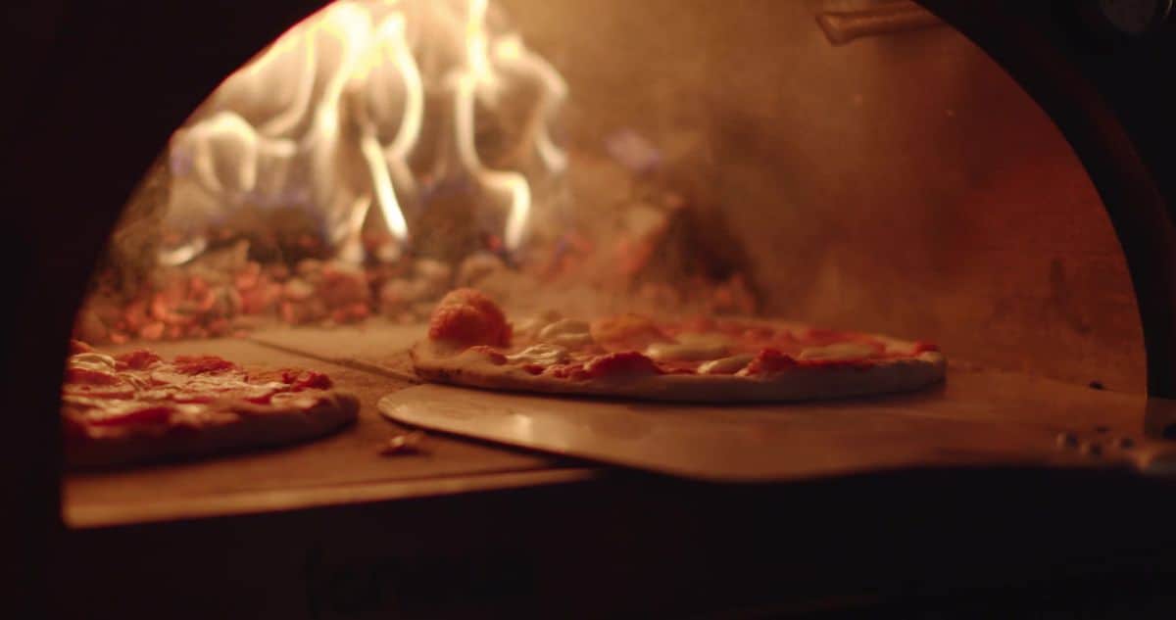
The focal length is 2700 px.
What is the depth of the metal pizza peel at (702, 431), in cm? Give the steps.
Endpoints: (414, 426), (1105, 459)
Actual span ~ 29.4 cm
Apparent span = sqrt((1105 - 414)**2 + (459 - 426)**2) = 692 px
Distance from the camera = focal length * actual span / apparent span = 2700 * 29.4 / 692 = 114.7 cm
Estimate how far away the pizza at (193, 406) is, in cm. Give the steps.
Endpoints: (62, 406), (360, 406)
Actual span ~ 12.5 cm
Apparent span = 360 - 62 = 298 px
Distance from the camera = focal length * actual span / apparent span = 2700 * 12.5 / 298 = 113.3 cm
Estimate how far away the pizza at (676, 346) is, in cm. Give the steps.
Endpoints: (426, 326), (942, 380)
Actual span ~ 24.7 cm
Apparent span = sqrt((942 - 426)**2 + (380 - 326)**2) = 519 px
Distance from the camera = focal length * actual span / apparent span = 2700 * 24.7 / 519 = 128.5 cm
